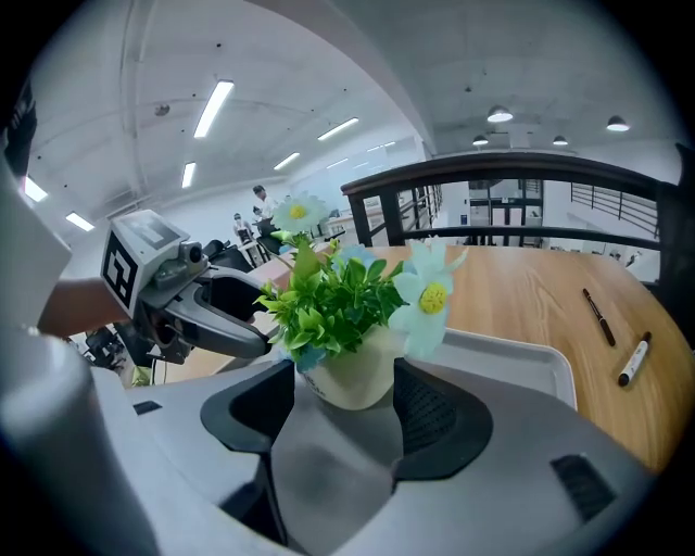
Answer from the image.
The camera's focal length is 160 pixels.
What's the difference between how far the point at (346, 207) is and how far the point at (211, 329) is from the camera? about 516 cm
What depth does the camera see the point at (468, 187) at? about 510 cm
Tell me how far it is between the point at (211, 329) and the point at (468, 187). about 799 cm
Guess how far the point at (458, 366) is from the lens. about 15 cm
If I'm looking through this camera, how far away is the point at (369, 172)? about 442 cm
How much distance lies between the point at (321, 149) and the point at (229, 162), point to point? about 309 cm
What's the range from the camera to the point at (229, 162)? about 406 cm
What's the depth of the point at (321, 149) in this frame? about 453 cm
